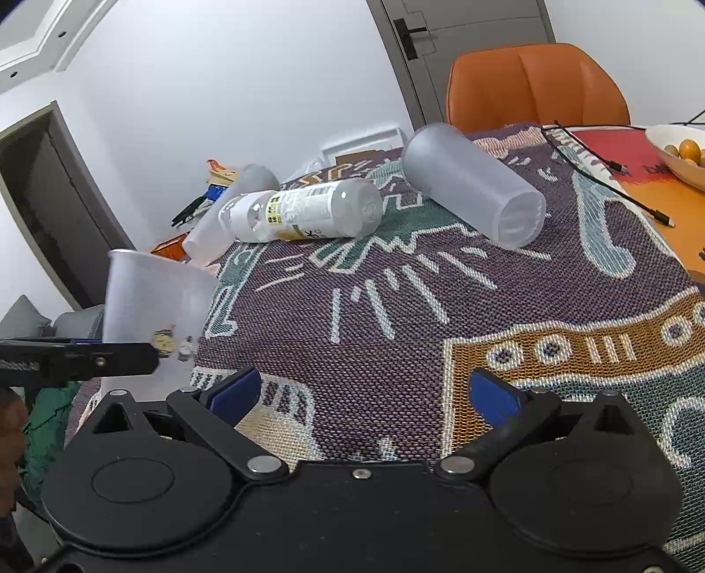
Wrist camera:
1. In photo terms, if a rope tied to the frosted cup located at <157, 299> is pulled rightwards, does the frosted cup move toward the centre or away from the centre?
toward the centre
2. If someone said the labelled bottle located at <346, 207> is farther from the camera than the frosted cup, would they be wrong or right?
right
3. Considering only the labelled bottle located at <346, 207> and the frosted cup, is the labelled bottle located at <346, 207> in the foreground or the background?
the background
4. Panning a tight window horizontally from the frosted cup toward the labelled bottle located at <346, 207>: is that a pan to the left or right?
right
